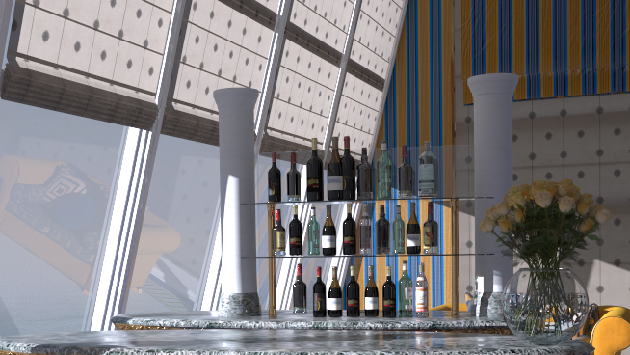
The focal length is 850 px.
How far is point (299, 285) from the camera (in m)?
4.103
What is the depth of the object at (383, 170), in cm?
399.2
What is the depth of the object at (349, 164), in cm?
406.8
